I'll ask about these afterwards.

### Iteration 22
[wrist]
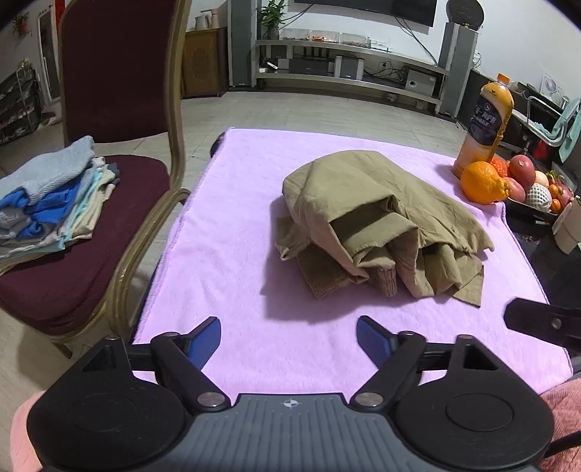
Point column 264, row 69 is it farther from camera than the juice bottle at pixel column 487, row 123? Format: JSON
{"value": true}
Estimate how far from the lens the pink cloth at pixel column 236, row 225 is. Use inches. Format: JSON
{"value_in": 16.1}
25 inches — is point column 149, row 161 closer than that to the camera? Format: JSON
{"value": true}

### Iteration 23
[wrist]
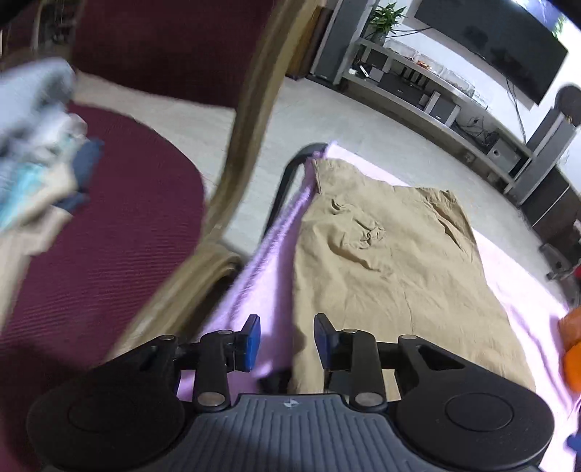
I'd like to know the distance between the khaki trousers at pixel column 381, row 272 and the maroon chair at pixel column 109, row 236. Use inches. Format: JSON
{"value_in": 9.4}
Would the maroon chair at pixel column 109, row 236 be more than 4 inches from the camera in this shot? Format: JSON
{"value": true}
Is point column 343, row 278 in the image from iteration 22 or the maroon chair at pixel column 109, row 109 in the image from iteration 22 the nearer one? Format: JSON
{"value": "point column 343, row 278 in the image from iteration 22"}

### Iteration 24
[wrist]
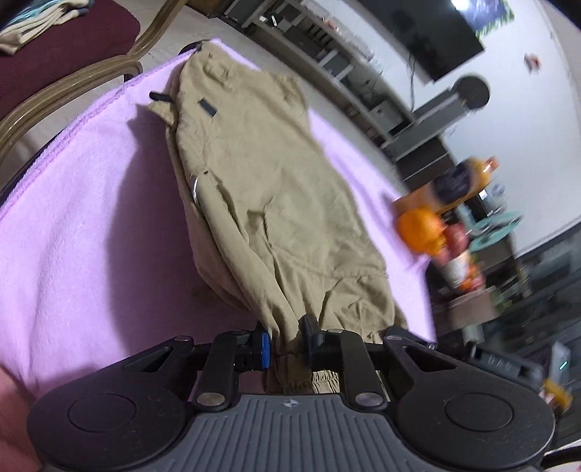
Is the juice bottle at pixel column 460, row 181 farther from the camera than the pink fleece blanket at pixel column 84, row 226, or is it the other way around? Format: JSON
{"value": "juice bottle"}
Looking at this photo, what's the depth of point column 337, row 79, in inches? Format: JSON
{"value_in": 72.6}
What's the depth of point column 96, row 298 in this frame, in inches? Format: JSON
{"value_in": 5.8}
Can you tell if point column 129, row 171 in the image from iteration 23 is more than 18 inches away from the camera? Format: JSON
{"value": false}

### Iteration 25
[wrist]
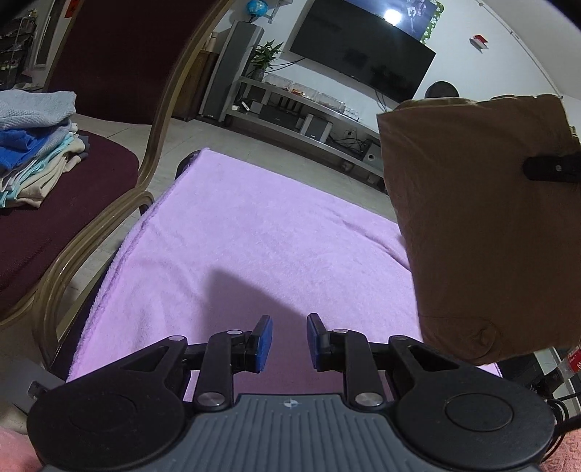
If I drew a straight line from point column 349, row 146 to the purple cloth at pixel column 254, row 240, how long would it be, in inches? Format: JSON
{"value_in": 90.7}
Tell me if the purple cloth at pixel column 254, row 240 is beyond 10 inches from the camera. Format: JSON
{"value": true}
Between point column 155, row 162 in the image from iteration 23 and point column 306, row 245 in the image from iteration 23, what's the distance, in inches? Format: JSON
{"value_in": 6.3}
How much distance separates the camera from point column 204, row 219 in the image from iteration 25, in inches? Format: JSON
{"value_in": 15.4}
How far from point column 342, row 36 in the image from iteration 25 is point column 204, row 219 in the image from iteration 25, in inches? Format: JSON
{"value_in": 93.2}
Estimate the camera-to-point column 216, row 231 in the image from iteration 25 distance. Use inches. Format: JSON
{"value_in": 15.0}
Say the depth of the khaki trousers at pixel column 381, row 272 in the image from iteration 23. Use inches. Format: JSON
{"value_in": 10.0}
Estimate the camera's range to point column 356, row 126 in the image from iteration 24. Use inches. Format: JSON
{"value_in": 86.6}
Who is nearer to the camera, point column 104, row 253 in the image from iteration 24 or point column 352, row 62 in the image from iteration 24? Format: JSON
{"value": "point column 104, row 253 in the image from iteration 24"}
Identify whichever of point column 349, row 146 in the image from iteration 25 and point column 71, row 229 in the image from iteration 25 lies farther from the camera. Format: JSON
{"value": "point column 349, row 146 in the image from iteration 25"}
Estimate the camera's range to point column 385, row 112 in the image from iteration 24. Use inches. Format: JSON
{"value_in": 81.6}
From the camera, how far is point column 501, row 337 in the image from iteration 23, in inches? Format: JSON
{"value_in": 9.8}
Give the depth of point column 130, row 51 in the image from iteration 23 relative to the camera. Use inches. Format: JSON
{"value_in": 8.4}
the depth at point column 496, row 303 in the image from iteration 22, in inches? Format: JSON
{"value_in": 13.0}
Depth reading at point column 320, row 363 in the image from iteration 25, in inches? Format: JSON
{"value_in": 3.9}
